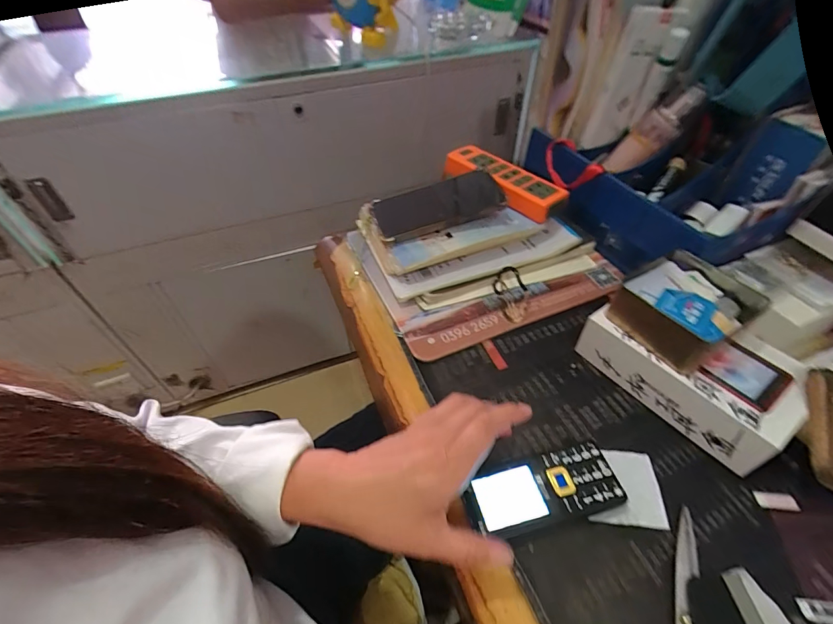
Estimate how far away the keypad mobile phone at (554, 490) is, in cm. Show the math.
Edge pixels: (466, 512), (614, 472)
Actual size across the line of sight ≈ 12.3 cm
Apparent size = √((614 − 466)² + (512 − 472)²) = 153 px
Focal length ≈ 390 px
Distance = focal length × actual size / apparent size = 390 × 12.3 / 153 = 31.4 cm
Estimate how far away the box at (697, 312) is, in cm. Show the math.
Edge pixels: (636, 271), (728, 340)
Actual size across the line of sight ≈ 10.8 cm
Apparent size = √((728 − 636)² + (340 − 271)²) = 115 px
Distance = focal length × actual size / apparent size = 390 × 10.8 / 115 = 36.6 cm
